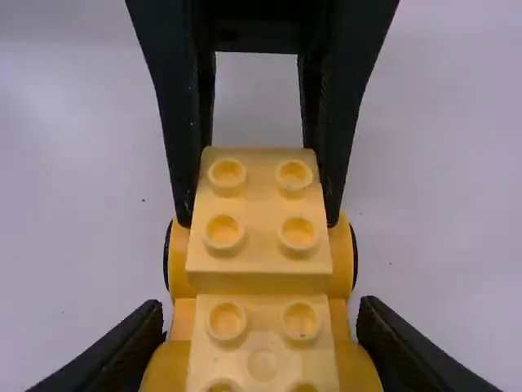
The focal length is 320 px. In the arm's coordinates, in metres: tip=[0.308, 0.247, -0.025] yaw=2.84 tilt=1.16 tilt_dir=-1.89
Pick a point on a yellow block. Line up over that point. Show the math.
Yellow block: at (259, 208)
Where the gripper would land: (264, 317)
Error right in the image: about -0.003 m
Error up in the image: about 0.015 m
Image right, in the arm's axes = (cos(yaw), sin(yaw)) = (cos(2.84), sin(2.84)) = (-0.955, 0.297)
Image up, in the arm's axes = (-sin(yaw), cos(yaw)) = (-0.297, -0.955)
Move = error right * image right + error up * image up = -0.003 * (-0.955, 0.297) + 0.015 * (-0.297, -0.955) = (-0.002, -0.015) m
Target = tip + move = (0.308, 0.247) + (-0.002, -0.015) = (0.306, 0.232) m
Length of the move = sqrt((-0.002)^2 + (-0.015)^2) = 0.015 m
Lined up before moving (within 0.02 m)? 0.015 < 0.02, so yes
